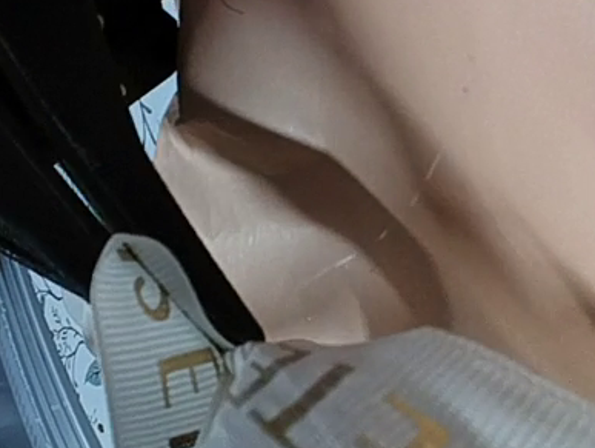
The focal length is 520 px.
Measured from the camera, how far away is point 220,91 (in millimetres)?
122

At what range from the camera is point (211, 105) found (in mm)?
125

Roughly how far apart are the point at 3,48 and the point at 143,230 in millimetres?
33

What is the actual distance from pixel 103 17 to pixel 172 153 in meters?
0.042

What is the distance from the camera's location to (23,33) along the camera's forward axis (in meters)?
0.064

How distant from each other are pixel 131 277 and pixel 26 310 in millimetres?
371

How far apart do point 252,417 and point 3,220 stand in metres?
0.041

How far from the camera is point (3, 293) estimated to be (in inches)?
16.99

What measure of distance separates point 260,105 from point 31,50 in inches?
2.35

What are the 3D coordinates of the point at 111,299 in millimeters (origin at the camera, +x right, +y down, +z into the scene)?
(-22, 9, 59)

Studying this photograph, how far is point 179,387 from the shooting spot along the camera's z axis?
0.060m

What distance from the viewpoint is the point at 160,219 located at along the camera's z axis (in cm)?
7.0

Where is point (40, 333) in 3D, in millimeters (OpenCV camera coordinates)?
(-186, 80, 345)

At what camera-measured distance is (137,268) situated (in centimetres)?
6.1

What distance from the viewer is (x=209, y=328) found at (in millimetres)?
64

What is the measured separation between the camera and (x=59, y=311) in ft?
1.014

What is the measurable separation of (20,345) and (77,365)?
14.2 cm

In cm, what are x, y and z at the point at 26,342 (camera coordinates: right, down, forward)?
(-21.7, 9.6, 37.6)
